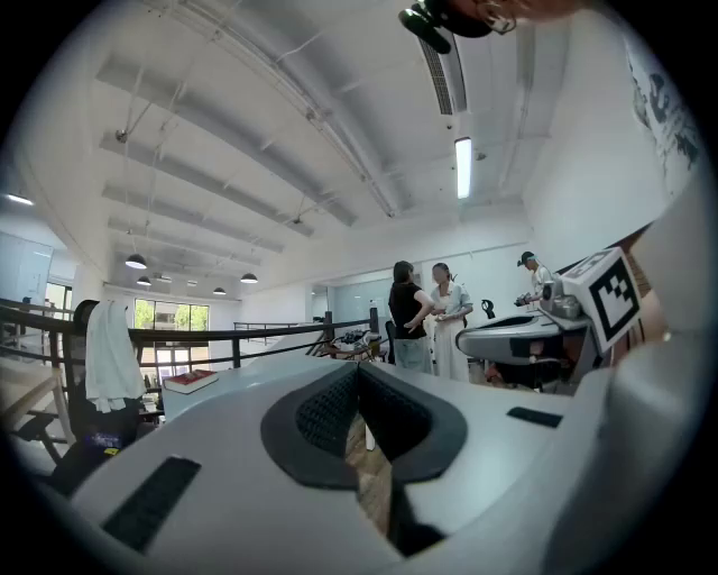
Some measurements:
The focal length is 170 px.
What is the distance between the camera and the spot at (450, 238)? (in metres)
roughly 3.369 metres
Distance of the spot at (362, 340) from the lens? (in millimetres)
roughly 2033 millimetres
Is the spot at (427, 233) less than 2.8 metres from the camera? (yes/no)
no
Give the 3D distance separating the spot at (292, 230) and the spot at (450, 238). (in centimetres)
roughly 432.9 centimetres
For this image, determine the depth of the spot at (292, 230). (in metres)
roughly 4.845 metres
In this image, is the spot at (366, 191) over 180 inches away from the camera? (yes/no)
no
